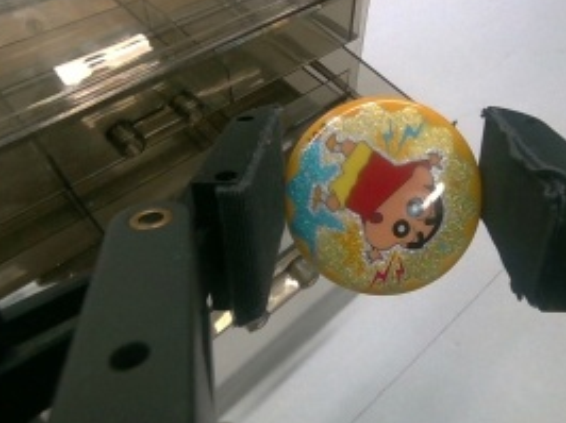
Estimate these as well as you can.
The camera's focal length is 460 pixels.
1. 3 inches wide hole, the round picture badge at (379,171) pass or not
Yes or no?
Yes.
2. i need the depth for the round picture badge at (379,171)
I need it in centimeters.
9.4
